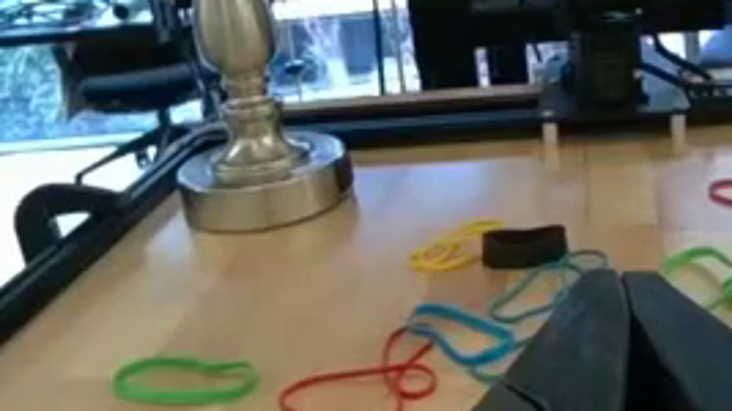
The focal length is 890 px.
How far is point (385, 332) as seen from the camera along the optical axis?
48.7cm

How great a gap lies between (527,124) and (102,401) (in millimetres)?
421

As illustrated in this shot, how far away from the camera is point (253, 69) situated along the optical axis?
66.0 cm

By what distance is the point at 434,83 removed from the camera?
1.125 metres

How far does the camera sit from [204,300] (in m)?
0.560

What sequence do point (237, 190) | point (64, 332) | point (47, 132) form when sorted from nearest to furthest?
point (64, 332) < point (237, 190) < point (47, 132)

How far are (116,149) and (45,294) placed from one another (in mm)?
3200

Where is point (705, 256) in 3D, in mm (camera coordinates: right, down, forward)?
(201, 31, 504)

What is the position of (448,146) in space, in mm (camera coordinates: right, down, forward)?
(73, -51, 765)

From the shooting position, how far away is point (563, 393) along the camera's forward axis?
0.236 ft

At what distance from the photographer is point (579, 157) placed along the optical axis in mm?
689

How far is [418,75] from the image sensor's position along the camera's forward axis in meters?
1.126

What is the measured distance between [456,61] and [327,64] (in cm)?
156.7

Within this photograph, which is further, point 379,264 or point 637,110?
point 637,110

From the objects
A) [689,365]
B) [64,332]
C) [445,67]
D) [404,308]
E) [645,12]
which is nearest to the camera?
[689,365]

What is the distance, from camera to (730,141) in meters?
0.671

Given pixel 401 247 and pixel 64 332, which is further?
pixel 401 247

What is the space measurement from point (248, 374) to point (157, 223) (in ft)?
0.817

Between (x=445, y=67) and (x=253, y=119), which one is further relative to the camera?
(x=445, y=67)

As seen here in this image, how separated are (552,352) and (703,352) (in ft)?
0.046

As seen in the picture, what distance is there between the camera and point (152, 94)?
122.79 inches

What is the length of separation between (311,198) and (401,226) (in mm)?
76

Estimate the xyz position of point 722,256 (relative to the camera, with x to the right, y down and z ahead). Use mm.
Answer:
(210, 31, 500)
